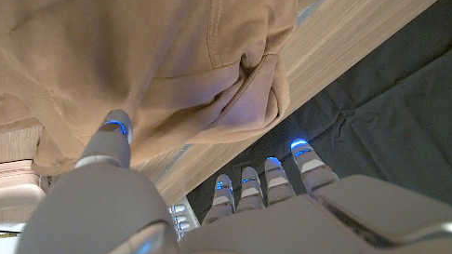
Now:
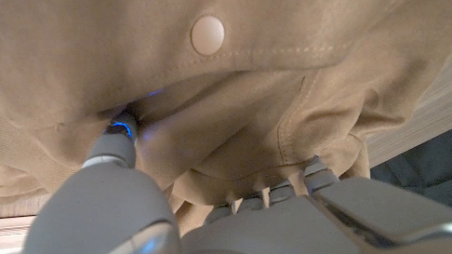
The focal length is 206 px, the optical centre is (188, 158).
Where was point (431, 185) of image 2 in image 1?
[359, 106]
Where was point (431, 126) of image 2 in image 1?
[351, 49]
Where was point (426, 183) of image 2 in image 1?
[356, 104]
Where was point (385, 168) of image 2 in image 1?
[326, 97]
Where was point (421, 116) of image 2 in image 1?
[340, 40]
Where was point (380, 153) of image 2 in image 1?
[313, 81]
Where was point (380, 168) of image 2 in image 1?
[323, 98]
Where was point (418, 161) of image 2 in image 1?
[351, 86]
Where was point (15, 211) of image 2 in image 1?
out of view
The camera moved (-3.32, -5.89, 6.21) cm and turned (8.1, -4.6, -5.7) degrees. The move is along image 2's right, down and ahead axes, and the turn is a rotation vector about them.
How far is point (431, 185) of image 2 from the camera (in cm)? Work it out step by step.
Match in image 1: (359, 106)
Lens distortion: small
Without the rotation = (359, 106) rotated by (-8.1, 4.6, 5.7) degrees = (388, 152)
Parallax in x = 388 - 431 = -43 px
Pixels from centre = 388 - 188 = 200 px
Depth = (focal length * move right - pixels from centre * move ahead) / parallax = (206 * (-3.32) - 200 * 6.21) / (-43) = (-683.92 - 1242) / (-43) = -1925.92 / (-43) = 44.8 cm
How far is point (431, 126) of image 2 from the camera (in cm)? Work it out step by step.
Match in image 1: (351, 49)
Lens distortion: small, but non-square pixels can throw off triangulation
Depth by eye: about 35.8 cm
